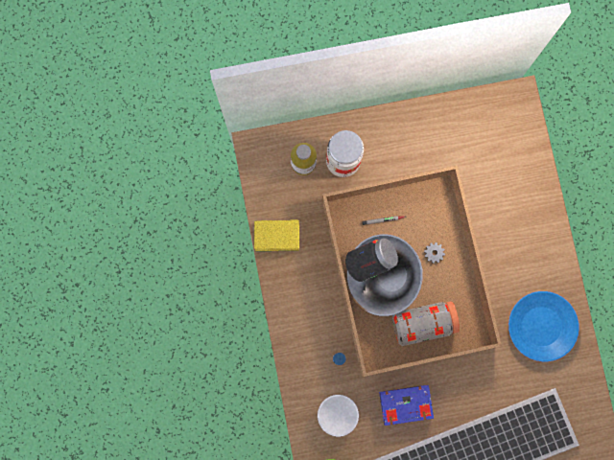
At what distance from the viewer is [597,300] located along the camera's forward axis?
2996mm

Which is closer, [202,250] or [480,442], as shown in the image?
[480,442]

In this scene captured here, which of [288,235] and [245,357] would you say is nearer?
[288,235]

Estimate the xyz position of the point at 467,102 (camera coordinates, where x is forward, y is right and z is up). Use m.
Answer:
(2.243, 0.365, 0.291)

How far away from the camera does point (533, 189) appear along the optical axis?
2.216m

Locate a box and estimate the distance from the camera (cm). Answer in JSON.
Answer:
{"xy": [406, 404], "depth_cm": 211.8}

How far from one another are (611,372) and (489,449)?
3.266ft

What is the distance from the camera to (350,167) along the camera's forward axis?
2.111m

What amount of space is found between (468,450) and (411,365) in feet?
0.751

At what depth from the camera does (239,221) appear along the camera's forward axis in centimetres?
302.6

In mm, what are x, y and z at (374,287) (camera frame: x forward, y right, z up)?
(2178, 149, -126)

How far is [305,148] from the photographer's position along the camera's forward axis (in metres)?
2.104

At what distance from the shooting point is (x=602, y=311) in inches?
117.76

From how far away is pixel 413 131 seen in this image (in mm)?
2233

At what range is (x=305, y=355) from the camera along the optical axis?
85.19 inches

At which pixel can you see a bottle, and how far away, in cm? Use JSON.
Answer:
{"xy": [303, 158], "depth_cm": 210.2}

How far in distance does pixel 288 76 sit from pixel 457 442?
857 millimetres

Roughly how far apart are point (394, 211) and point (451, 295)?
8.85 inches
